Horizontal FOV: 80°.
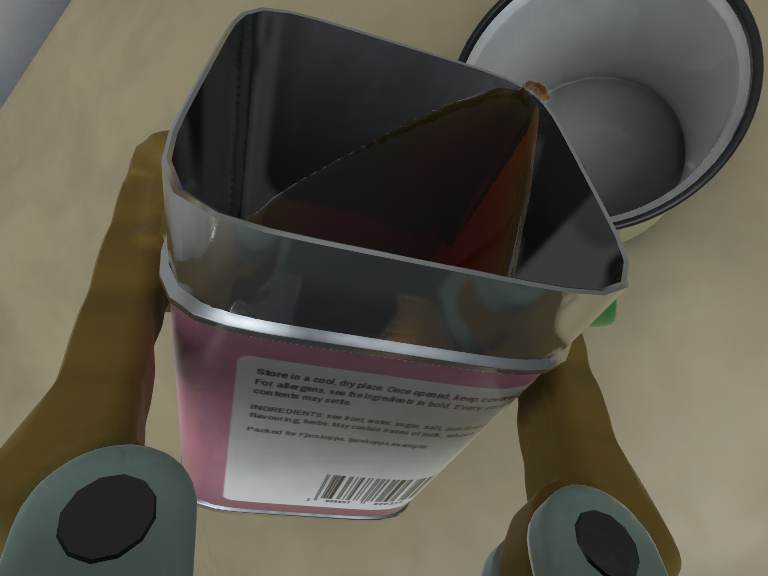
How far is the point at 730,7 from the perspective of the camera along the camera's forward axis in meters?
0.130

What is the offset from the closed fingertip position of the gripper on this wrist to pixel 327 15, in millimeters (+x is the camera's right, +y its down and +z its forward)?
(-25, -142, 140)

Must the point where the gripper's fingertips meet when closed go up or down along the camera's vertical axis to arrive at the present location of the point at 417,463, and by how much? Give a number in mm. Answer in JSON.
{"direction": "down", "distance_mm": 62}

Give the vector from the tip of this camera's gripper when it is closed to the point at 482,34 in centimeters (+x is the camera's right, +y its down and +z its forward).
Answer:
(4.2, -6.7, 2.4)

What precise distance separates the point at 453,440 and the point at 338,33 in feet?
0.316

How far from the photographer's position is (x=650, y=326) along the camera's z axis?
0.664 ft

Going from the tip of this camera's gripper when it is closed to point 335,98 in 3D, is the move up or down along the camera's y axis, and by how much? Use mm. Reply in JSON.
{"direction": "up", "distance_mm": 29}

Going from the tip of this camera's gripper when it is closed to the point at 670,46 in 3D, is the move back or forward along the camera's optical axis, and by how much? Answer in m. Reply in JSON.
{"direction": "forward", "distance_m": 0.032}

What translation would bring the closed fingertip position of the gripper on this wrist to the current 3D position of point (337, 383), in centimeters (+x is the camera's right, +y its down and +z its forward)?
(0.0, 3.7, -5.2)

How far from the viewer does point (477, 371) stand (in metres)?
0.080

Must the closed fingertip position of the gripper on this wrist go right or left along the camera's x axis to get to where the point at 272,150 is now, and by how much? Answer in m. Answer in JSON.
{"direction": "left", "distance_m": 0.023}

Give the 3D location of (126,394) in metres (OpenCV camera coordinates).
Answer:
(-0.036, 0.015, 0.065)

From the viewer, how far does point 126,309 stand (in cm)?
7.5

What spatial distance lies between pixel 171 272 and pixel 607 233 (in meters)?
0.073

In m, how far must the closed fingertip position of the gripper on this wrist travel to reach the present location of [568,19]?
0.115

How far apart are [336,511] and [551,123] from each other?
0.398 ft

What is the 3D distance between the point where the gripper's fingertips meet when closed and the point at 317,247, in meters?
0.078

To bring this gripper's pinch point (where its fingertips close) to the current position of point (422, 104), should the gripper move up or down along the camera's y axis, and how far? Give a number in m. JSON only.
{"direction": "up", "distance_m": 0.028}

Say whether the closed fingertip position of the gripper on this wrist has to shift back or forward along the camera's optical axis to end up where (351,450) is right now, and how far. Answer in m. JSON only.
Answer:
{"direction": "back", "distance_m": 0.030}

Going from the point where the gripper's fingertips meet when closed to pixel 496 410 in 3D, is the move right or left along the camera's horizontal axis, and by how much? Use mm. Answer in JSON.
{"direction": "right", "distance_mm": 31}
